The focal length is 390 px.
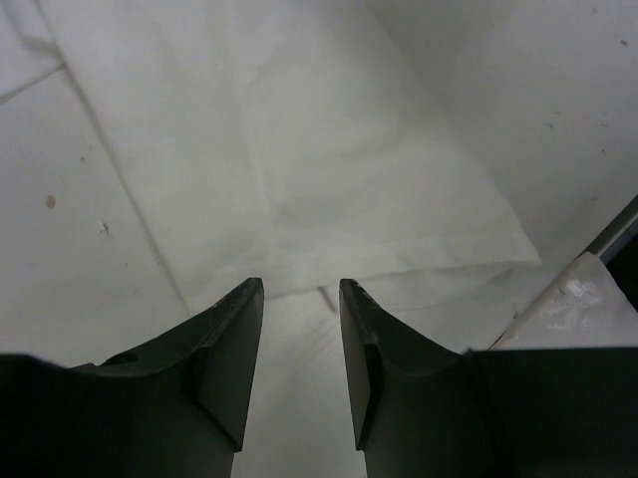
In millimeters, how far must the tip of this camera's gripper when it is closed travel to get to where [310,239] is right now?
61

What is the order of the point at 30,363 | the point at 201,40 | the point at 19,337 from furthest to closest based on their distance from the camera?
the point at 201,40 > the point at 19,337 > the point at 30,363

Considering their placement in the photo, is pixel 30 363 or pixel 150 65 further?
pixel 150 65

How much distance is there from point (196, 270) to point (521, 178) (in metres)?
0.201

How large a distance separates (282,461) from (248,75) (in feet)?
0.662

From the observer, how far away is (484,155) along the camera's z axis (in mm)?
235

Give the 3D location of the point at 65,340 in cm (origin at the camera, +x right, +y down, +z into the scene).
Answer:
(-11.4, 4.4, 17.8)

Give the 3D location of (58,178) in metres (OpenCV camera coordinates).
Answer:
(-0.119, -0.031, 0.181)

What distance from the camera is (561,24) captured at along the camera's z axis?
0.255 m

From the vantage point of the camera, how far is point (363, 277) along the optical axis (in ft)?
0.697

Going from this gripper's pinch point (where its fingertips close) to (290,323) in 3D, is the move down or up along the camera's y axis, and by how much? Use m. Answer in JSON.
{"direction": "down", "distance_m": 0.024}

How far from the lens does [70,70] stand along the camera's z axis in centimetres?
18.5

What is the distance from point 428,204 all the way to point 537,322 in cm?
9.8

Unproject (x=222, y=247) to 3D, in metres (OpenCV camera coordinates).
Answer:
(-0.045, 0.001, 0.197)

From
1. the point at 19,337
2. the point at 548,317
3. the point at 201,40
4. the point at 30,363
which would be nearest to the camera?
the point at 30,363

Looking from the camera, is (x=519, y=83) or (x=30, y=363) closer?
(x=30, y=363)

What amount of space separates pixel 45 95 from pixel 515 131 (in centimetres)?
26.1

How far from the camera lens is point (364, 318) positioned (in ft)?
0.333

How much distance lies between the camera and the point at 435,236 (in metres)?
0.224

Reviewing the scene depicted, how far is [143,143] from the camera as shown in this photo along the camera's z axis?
0.191 meters

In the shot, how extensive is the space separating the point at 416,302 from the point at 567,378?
191 mm

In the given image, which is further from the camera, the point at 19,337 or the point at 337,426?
the point at 337,426

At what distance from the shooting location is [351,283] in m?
0.140

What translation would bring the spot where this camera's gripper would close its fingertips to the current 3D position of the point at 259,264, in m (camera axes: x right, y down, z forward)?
(-0.022, -0.006, 0.051)

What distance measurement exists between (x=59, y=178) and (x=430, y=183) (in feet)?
0.633

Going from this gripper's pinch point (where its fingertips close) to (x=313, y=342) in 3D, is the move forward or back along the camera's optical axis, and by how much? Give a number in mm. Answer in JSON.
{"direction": "forward", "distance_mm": 55}

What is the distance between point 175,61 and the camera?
7.75 inches
